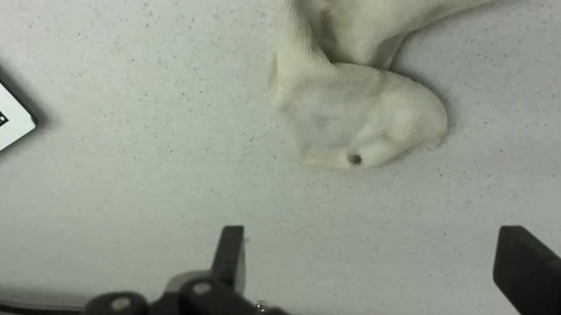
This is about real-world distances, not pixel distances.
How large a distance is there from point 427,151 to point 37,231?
0.459 m

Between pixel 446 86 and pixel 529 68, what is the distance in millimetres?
64

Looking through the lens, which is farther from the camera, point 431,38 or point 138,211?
point 138,211

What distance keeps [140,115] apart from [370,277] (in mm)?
316

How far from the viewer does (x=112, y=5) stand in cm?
39.2

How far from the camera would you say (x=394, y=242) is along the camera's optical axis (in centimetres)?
50.7

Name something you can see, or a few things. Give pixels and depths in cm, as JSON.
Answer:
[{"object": "crumpled off-white cloth", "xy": [338, 92], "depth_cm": 36.7}]

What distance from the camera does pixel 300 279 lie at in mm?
562

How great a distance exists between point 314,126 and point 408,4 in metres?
0.133

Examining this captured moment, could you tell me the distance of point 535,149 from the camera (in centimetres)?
42.2

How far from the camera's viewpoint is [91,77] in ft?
1.415

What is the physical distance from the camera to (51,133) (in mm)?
471

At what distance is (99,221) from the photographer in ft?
1.767

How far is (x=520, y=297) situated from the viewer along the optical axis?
0.143m

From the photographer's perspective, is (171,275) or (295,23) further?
(171,275)

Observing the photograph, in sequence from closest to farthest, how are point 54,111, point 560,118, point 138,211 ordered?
point 560,118 → point 54,111 → point 138,211

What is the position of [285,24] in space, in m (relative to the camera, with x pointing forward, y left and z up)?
(0.349, -0.004, 0.098)

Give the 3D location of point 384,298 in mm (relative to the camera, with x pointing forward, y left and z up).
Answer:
(559, -126, -172)
